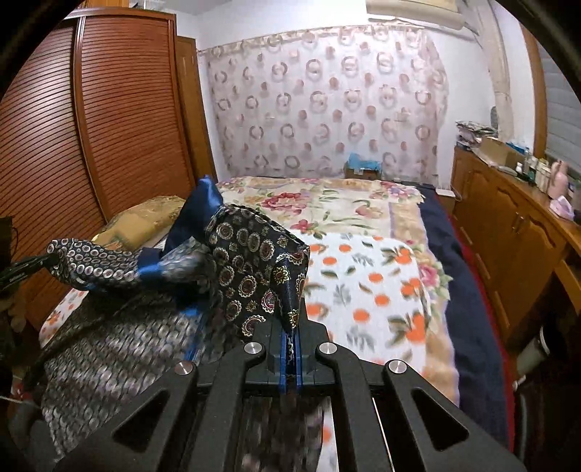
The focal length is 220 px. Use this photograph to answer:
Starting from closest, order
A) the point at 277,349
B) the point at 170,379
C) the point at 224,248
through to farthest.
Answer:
1. the point at 170,379
2. the point at 277,349
3. the point at 224,248

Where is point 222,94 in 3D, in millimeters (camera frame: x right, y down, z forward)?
(-650, -1584, 1880)

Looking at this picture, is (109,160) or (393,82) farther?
(393,82)

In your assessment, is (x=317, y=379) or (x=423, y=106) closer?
(x=317, y=379)

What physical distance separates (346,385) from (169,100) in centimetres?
160.3

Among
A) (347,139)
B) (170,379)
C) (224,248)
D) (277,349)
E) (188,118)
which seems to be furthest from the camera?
(347,139)

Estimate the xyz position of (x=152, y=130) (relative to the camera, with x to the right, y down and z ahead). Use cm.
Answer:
(-79.1, -70.5, 104.8)

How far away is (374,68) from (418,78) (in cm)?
40.1

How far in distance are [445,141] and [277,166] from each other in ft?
5.435

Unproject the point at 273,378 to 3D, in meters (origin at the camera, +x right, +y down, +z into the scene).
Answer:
(-0.005, 0.048, 0.075)

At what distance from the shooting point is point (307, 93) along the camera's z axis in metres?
1.691

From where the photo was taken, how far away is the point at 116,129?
81.0 cm

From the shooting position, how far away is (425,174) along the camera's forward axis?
1.741 meters

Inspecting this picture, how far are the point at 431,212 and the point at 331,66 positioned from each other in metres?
1.519

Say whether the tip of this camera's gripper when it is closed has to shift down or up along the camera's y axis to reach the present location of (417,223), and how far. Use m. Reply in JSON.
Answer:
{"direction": "up", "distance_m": 0.156}

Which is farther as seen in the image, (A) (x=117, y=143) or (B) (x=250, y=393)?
(A) (x=117, y=143)

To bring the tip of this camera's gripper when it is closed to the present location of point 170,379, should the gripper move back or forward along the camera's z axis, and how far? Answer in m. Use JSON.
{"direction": "back", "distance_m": 0.065}

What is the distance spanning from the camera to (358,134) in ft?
5.782

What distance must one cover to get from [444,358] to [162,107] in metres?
1.720

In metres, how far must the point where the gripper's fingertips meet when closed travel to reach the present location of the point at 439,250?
0.878

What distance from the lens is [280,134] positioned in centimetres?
197.9

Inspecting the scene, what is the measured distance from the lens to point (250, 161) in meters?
2.209

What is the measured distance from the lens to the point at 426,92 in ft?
4.442

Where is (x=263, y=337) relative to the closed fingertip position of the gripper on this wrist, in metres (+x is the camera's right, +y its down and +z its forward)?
(-0.011, 0.003, -0.033)

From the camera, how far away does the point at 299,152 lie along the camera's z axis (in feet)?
6.616

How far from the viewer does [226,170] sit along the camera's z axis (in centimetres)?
234.3

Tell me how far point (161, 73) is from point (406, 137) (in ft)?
6.402
